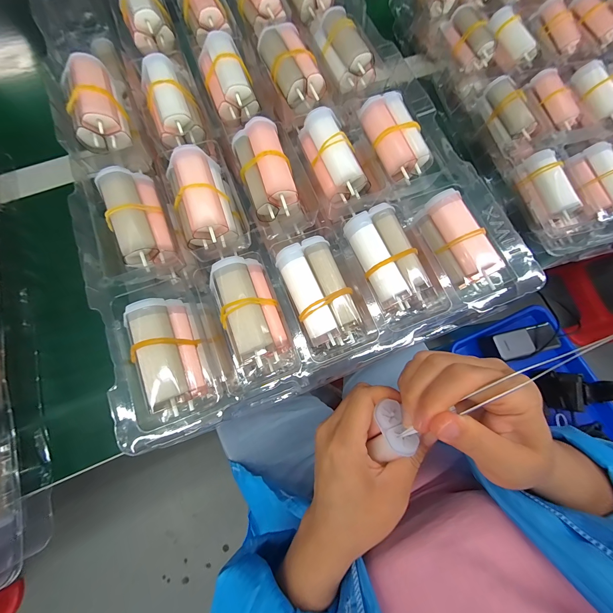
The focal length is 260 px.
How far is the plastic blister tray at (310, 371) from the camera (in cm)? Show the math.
Edge pixels: (126, 452), (491, 193)
True size: about 31.2 cm
Size in pixels = sqrt((491 - 126)^2 + (452 - 193)^2) = 448 px
Depth = focal length * true size / size in pixels = 260 * 31.2 / 448 = 18.1 cm
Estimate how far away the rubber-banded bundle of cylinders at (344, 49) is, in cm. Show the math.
Edge pixels: (324, 12), (364, 88)
True size: about 7.5 cm
Size in pixels = sqrt((364 - 324)^2 + (88 - 12)^2) = 86 px
Depth = focal length * true size / size in pixels = 260 * 7.5 / 86 = 22.7 cm
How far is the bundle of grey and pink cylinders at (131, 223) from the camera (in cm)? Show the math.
Edge pixels: (113, 165), (147, 268)
True size: about 7.5 cm
Size in pixels = sqrt((147 - 113)^2 + (268 - 165)^2) = 108 px
Depth = focal length * true size / size in pixels = 260 * 7.5 / 108 = 18.1 cm
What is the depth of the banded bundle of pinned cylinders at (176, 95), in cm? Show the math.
Edge pixels: (151, 53), (187, 143)
True size: about 7.7 cm
Size in pixels = sqrt((187 - 151)^2 + (143 - 53)^2) = 97 px
Depth = focal length * true size / size in pixels = 260 * 7.7 / 97 = 20.6 cm
